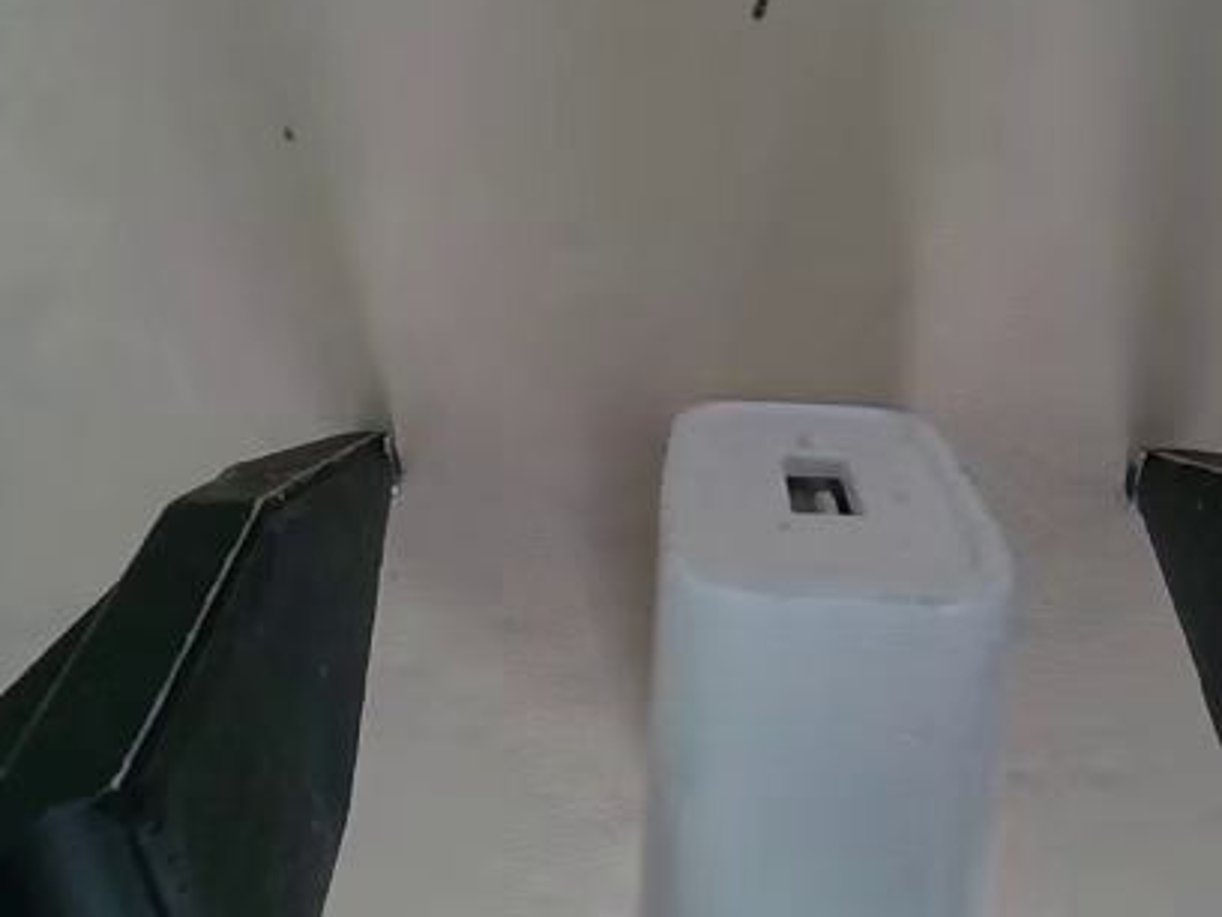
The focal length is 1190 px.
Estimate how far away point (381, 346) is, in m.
0.106
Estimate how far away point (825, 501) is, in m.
0.087
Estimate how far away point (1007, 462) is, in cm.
10.8
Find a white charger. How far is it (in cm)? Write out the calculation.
Location: (837, 573)
Edges: (654, 723), (998, 740)
Size in the image = sqrt((998 - 654)^2 + (740 - 723)^2) = 344 px
Actual size ≈ 2.3 cm
Distance = focal length * actual size / size in the image = 1190 * 2.3 / 344 = 8.0 cm
